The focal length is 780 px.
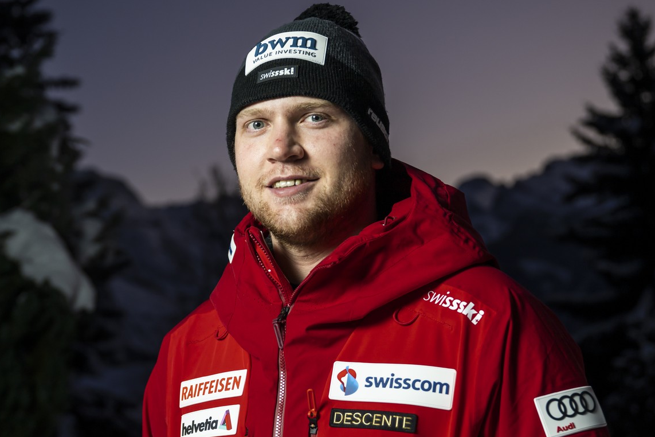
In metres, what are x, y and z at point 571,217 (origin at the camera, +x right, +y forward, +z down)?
(6.66, 21.36, -0.03)

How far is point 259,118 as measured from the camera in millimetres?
2910

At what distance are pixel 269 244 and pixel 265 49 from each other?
76 centimetres

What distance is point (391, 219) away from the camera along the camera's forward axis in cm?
249

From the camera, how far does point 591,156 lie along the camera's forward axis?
20.2m

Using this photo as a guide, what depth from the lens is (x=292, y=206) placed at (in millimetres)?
2679

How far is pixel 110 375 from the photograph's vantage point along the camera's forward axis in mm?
28640

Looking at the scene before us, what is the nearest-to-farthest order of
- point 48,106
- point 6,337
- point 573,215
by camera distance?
point 6,337, point 48,106, point 573,215

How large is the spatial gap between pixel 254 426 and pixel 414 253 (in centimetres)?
73

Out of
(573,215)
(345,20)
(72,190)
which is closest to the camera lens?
(345,20)

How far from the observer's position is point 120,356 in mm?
24877

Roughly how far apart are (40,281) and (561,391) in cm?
628

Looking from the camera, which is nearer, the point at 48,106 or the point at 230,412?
the point at 230,412

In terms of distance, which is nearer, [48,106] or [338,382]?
[338,382]

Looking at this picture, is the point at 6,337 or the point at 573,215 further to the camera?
the point at 573,215

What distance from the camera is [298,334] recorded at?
2397 mm

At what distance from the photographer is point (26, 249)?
7443 mm

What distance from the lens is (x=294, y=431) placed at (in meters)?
2.33

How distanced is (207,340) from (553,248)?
178ft

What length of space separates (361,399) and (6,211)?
629 cm

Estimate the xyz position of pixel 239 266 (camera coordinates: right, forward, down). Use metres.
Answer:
(-0.31, 2.75, 0.17)

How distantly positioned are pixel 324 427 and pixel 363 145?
1.05 metres

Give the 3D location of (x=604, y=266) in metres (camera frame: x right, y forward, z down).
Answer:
(6.90, 19.52, 1.20)
